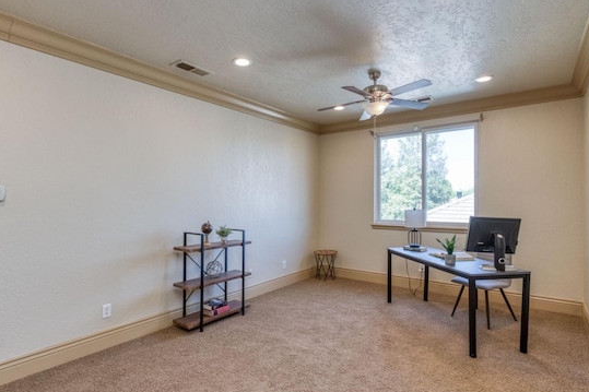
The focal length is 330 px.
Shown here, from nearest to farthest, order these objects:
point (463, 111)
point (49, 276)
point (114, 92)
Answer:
point (49, 276), point (114, 92), point (463, 111)

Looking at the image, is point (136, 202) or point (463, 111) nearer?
point (136, 202)

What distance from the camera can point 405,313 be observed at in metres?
3.88

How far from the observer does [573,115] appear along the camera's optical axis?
397 centimetres

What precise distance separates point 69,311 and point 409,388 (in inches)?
106

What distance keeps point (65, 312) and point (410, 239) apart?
426 centimetres

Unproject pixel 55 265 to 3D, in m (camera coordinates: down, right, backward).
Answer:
(0.56, -1.92, -2.55)

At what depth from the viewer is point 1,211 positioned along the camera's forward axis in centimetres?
229

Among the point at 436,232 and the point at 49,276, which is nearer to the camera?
the point at 49,276

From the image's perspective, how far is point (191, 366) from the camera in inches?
101

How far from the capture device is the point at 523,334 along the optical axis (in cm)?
291

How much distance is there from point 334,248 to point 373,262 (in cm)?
71

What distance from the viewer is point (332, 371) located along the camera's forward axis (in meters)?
2.55

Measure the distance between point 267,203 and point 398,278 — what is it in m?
2.29

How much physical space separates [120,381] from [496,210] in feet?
14.8

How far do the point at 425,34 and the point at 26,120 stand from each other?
10.3ft

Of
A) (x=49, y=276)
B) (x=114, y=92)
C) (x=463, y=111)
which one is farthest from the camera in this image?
(x=463, y=111)

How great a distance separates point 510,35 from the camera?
108 inches

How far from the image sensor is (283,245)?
5093 millimetres

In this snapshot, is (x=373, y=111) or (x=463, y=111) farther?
(x=463, y=111)

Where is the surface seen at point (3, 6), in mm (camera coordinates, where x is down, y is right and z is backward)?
(-1273, -1949, -2160)

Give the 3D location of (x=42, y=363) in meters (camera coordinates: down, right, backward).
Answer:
(1.29, -1.95, -2.43)

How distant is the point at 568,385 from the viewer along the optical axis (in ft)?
7.91
